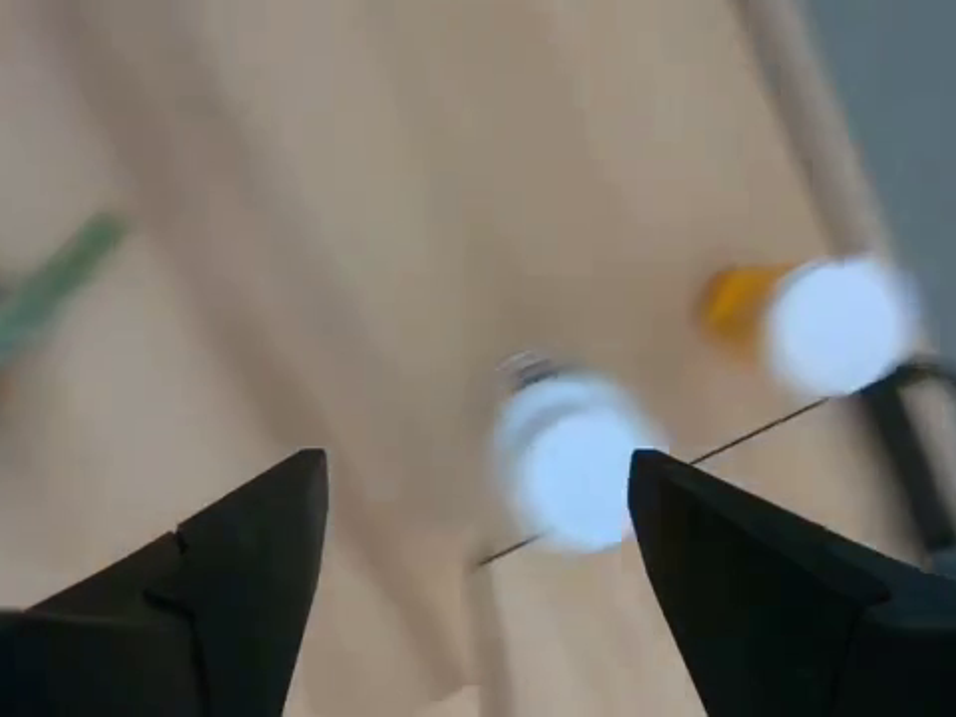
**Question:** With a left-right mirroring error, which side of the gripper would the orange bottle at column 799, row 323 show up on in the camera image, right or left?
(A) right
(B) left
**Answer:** (B)

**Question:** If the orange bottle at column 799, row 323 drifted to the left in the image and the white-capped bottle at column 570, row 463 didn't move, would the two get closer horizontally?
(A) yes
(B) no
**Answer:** (A)

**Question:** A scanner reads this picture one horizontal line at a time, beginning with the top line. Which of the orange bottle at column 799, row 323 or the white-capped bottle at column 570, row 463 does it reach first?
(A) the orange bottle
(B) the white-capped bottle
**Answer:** (A)

